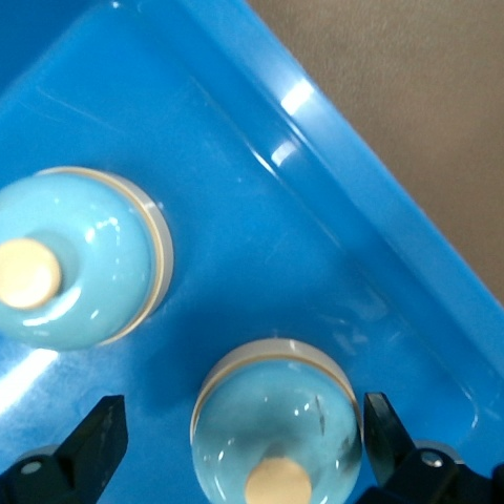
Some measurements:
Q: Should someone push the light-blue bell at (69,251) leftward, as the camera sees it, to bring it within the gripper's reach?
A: no
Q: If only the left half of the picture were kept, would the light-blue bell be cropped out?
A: no
